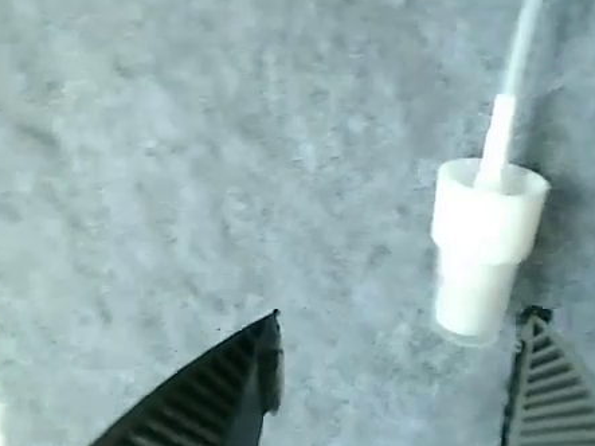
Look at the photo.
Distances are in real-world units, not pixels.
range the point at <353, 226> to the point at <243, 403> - 6.3 cm
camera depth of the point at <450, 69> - 13.4 cm
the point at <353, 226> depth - 15.6 cm
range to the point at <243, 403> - 10.6 cm
